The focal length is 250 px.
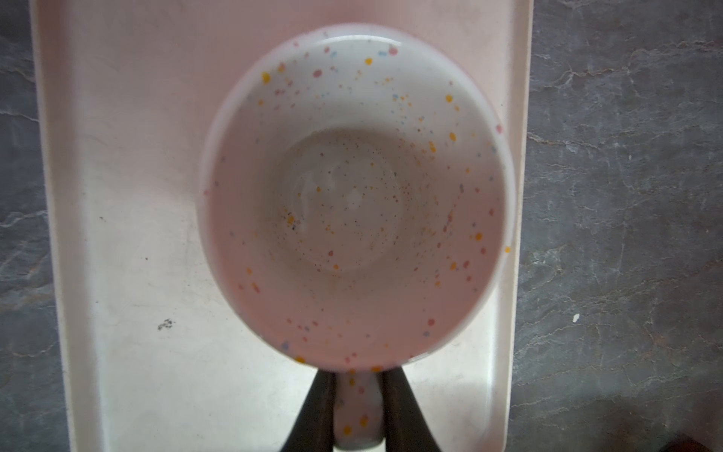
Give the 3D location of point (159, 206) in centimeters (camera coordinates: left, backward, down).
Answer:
(11.3, -14.4, -0.9)

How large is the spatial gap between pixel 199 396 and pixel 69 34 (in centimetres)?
19.8

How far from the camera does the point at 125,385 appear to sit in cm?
14.9

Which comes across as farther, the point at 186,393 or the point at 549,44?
the point at 549,44

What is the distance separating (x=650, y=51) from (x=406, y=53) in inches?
10.52

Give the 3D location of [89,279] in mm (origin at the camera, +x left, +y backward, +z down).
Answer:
(149, -140, 29)

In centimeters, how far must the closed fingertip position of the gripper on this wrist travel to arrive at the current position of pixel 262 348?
9.4

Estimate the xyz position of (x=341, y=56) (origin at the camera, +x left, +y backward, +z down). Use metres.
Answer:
(0.005, -0.075, -0.046)

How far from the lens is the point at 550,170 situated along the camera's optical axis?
7.64 inches

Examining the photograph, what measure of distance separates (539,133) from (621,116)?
77 millimetres

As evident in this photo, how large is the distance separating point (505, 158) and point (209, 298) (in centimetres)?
16.6

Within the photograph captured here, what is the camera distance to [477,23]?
169 millimetres

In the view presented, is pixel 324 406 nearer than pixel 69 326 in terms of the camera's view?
Yes

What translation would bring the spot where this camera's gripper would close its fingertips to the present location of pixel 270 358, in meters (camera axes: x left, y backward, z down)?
(0.056, -0.069, 0.030)

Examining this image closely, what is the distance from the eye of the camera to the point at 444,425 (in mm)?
191

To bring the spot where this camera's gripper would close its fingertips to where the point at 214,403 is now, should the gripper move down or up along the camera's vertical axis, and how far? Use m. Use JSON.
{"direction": "down", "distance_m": 0.054}

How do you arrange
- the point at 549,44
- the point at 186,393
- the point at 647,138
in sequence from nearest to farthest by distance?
the point at 186,393
the point at 549,44
the point at 647,138

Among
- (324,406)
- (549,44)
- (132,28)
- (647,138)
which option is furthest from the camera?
(647,138)

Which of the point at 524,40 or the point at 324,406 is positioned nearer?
the point at 324,406

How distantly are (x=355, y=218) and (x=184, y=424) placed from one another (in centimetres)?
15.9

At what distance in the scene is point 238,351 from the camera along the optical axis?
15.9 centimetres

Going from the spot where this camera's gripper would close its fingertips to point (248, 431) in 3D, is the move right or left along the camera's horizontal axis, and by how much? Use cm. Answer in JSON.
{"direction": "left", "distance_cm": 7.1}

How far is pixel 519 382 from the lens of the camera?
20.5cm

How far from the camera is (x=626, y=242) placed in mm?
213

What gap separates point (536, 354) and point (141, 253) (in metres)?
0.287

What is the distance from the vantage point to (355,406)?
69 millimetres

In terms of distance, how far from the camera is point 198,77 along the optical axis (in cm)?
14.2
